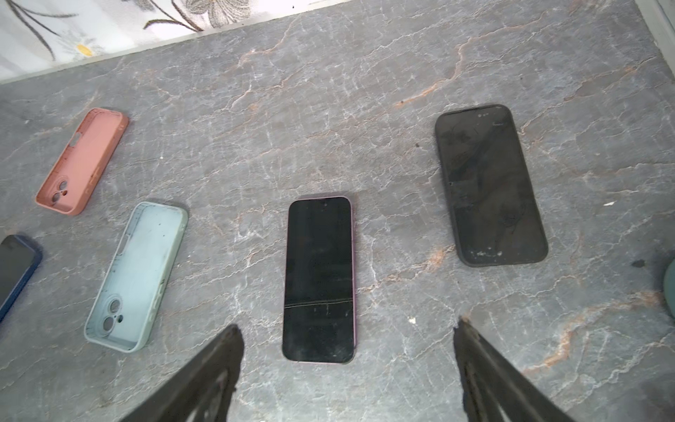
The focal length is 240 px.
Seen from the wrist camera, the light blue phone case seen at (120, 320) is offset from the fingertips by 25.2 cm left.
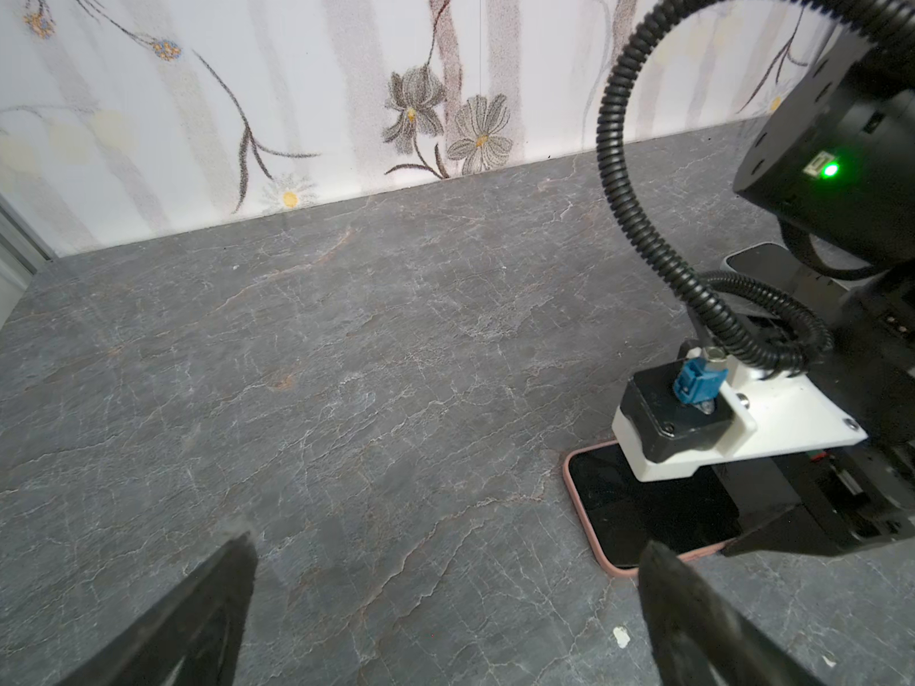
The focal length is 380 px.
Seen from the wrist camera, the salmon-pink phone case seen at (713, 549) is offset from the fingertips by 16.3 cm right.
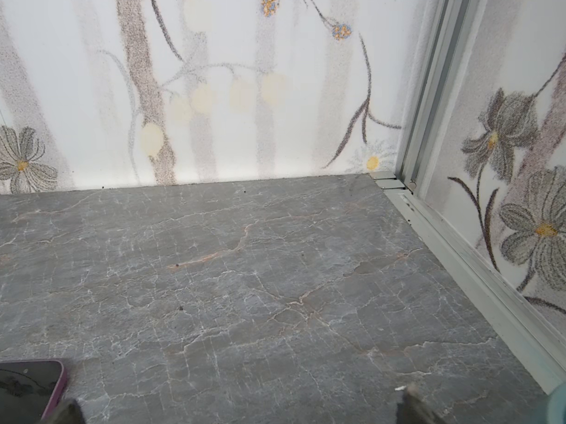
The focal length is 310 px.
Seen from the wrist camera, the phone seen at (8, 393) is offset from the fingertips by 15.3 cm left.
